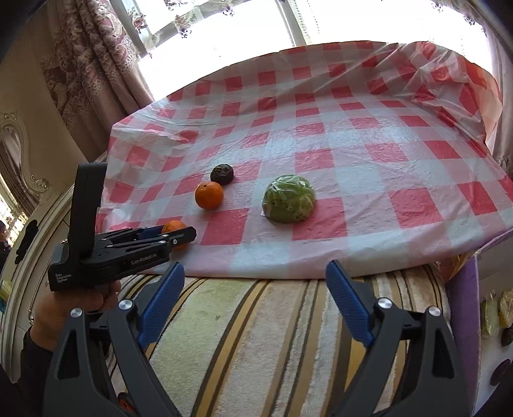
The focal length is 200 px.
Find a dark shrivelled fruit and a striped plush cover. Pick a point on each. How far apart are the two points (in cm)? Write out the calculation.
Dark shrivelled fruit: at (222, 174), depth ≈ 29.9 cm
Striped plush cover: at (272, 336), depth ≈ 11.5 cm
Gap in the image plane ≈ 15.6 cm
Depth gap = 29.9 − 11.5 = 18.4 cm
Total distance = √(gap in the image plane² + depth gap²) = √(15.6² + 18.4²) = 24.1 cm
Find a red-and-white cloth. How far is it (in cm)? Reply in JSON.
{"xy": [369, 154], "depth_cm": 24.4}
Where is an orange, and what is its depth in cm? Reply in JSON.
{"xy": [171, 226], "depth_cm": 22.7}
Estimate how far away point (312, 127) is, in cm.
35.3
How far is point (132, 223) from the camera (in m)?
0.341
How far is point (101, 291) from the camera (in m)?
0.137
